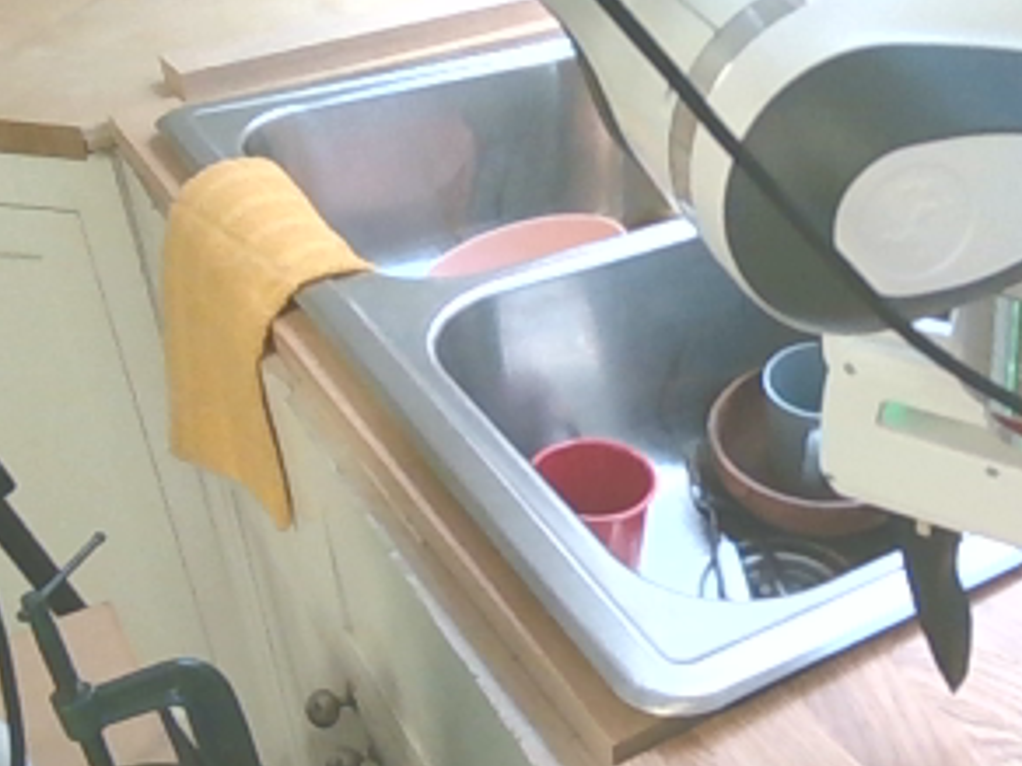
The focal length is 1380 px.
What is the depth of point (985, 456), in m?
0.514
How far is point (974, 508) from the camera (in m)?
0.530
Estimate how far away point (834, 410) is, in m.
0.546
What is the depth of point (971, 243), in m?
0.381
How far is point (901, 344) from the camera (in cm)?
51.2
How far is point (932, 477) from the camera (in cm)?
53.4
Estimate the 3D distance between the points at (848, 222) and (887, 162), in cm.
1.9
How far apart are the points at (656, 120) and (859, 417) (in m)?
0.163
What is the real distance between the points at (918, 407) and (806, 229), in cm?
16.9
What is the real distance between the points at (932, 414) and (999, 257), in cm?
14.2
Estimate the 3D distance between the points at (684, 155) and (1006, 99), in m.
0.095
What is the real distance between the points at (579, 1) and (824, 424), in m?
0.194
